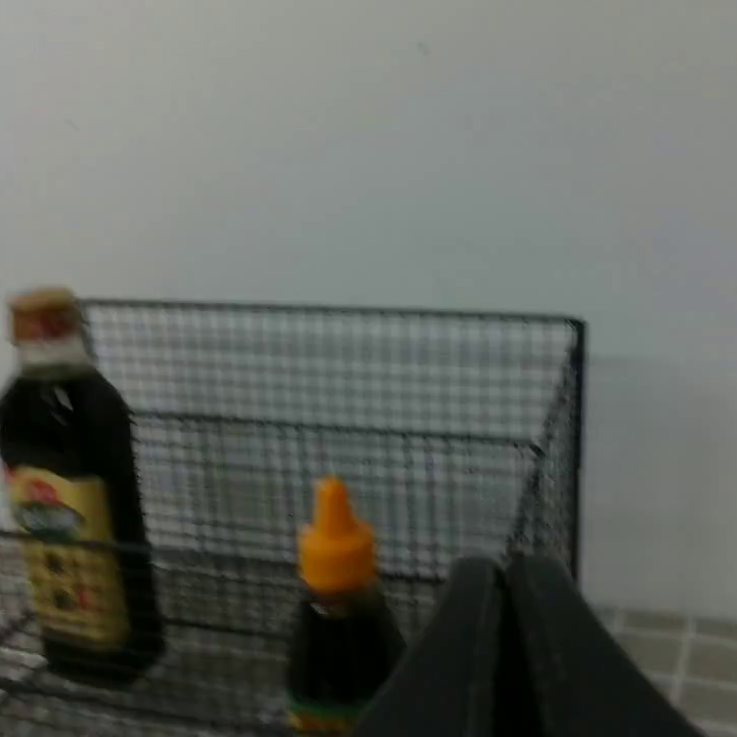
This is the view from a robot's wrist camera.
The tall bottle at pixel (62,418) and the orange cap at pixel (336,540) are 23.2 cm apart.
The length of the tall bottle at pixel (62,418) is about 24.2 cm.
